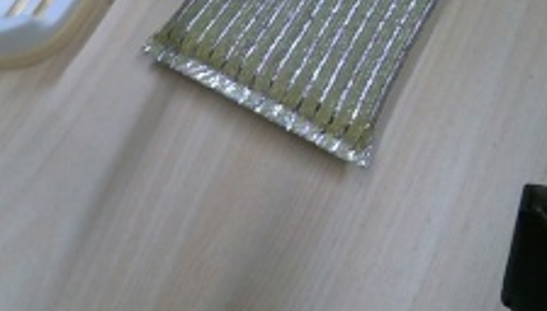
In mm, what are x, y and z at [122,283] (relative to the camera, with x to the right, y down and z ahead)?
(-55, 46, 184)

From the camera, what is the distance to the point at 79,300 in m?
0.18

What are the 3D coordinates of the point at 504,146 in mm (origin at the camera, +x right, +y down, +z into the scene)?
(89, -3, 221)

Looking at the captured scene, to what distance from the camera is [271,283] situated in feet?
0.63

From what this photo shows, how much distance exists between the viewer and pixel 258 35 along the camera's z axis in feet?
0.70

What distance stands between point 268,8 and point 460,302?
5.29 inches

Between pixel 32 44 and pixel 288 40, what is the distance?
0.329ft

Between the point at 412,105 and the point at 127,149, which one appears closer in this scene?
the point at 127,149

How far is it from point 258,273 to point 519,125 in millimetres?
120

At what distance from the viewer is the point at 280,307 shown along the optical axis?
190 mm

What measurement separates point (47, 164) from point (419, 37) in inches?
6.28

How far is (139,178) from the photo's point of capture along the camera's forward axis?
7.76 inches

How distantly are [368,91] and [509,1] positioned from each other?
84 mm

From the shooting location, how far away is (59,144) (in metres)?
0.20

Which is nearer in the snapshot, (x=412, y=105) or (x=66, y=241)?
(x=66, y=241)

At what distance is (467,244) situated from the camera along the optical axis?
20.6 centimetres

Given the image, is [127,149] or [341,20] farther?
[341,20]

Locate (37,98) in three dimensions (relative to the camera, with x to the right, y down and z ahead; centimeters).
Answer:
(-9.5, -2.3, 20.2)

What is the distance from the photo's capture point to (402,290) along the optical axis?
0.20m

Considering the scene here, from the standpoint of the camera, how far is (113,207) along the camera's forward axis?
7.57 inches

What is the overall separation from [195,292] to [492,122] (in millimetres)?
135
